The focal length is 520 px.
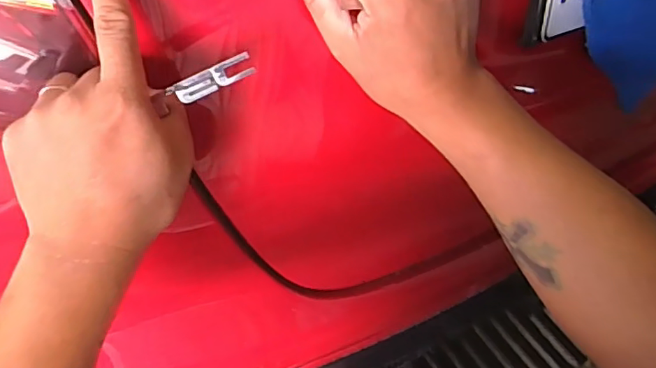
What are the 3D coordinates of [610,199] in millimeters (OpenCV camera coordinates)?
(176, 10, 319)

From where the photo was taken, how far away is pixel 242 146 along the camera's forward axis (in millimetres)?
672

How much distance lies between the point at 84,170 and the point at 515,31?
39.3cm

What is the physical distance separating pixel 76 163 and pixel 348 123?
0.401 m

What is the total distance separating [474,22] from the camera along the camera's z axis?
32.9cm

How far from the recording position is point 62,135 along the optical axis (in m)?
0.285

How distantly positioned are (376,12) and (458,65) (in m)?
0.069

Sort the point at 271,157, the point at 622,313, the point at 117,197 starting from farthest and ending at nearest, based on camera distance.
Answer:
the point at 271,157
the point at 622,313
the point at 117,197

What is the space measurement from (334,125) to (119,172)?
0.389 m

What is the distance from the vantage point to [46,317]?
277 mm

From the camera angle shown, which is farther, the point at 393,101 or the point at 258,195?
the point at 258,195

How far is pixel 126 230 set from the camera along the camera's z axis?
297 mm

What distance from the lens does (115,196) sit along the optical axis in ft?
0.959

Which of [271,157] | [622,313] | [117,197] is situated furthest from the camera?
[271,157]

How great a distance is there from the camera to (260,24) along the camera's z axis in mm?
610

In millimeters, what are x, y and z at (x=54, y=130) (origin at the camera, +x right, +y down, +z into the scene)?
(-149, -29, 284)

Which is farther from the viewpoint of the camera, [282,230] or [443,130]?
[282,230]

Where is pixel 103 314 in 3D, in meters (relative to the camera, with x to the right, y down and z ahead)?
(-0.127, 0.074, 0.295)

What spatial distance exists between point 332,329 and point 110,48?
642 mm

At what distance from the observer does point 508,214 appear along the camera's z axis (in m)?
0.347

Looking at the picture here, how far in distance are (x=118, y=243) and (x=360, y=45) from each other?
18.5cm

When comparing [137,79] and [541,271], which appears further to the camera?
[541,271]

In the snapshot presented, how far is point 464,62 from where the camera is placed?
0.329 m
